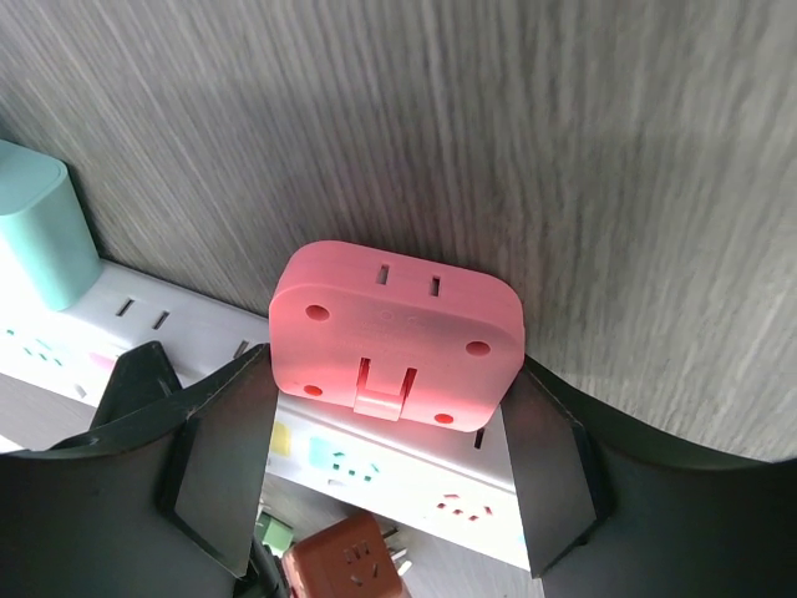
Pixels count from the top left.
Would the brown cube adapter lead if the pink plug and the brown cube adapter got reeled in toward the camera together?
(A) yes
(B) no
(B) no
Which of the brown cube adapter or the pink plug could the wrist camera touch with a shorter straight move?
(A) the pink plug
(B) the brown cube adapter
(A) the pink plug
